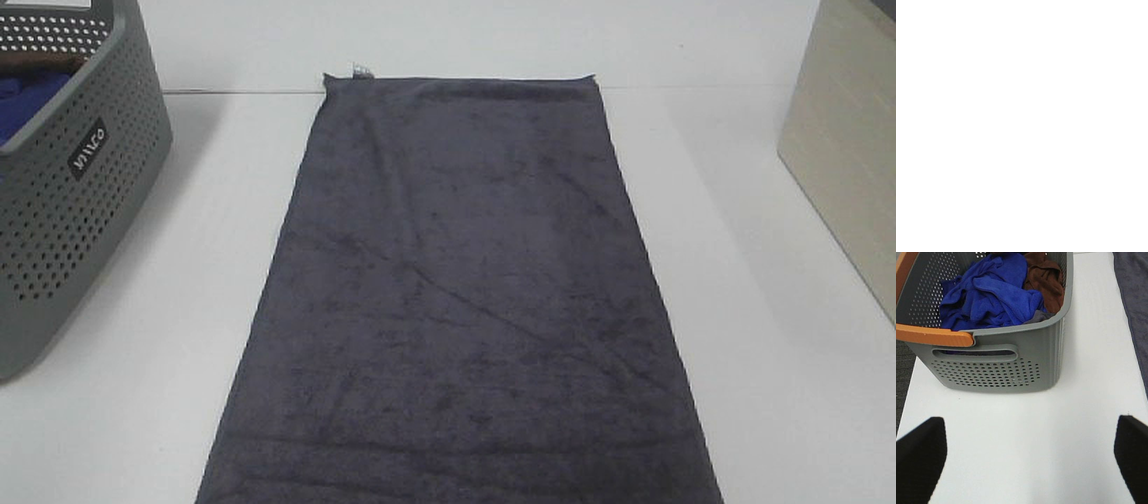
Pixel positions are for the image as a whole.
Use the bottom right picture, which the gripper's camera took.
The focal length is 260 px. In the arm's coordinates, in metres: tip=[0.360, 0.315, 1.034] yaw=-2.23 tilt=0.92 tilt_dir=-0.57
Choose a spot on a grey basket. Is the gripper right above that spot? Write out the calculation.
Grey basket: pixel (1000, 364)
Spot straight below the gripper: (1048, 498)
Gap right in the image ≈ -0.063 m
Gap up in the image ≈ 0.168 m
Image right, in the arm's axes = (cos(yaw), sin(yaw)) = (cos(-2.23), sin(-2.23)) = (-0.612, -0.790)
Image up, in the arm's axes = (-sin(yaw), cos(yaw)) = (0.790, -0.612)
Move = gap right × image right + gap up × image up = -0.063 × (-0.612, -0.790) + 0.168 × (0.790, -0.612) = (0.171, -0.053) m
Goal = tip + move = (0.360, 0.315) + (0.171, -0.053) = (0.531, 0.262) m
Length of the move = √(0.171² + (-0.053)²) = 0.179 m
Lined up (within 0.02 m)? 0.179 ≥ 0.02, so no
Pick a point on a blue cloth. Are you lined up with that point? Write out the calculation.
Blue cloth: pixel (990, 291)
Spot straight below the gripper: (1048, 498)
Gap right in the image ≈ -0.095 m
Gap up in the image ≈ 0.335 m
Image right, in the arm's axes = (cos(yaw), sin(yaw)) = (cos(-2.23), sin(-2.23)) = (-0.612, -0.790)
Image up, in the arm's axes = (-sin(yaw), cos(yaw)) = (0.790, -0.612)
Move = gap right × image right + gap up × image up = -0.095 × (-0.612, -0.790) + 0.335 × (0.790, -0.612) = (0.323, -0.130) m
Goal = tip + move = (0.360, 0.315) + (0.323, -0.130) = (0.683, 0.185) m
Length of the move = √(0.323² + (-0.130)²) = 0.348 m
Lined up (within 0.02 m)? 0.348 ≥ 0.02, so no
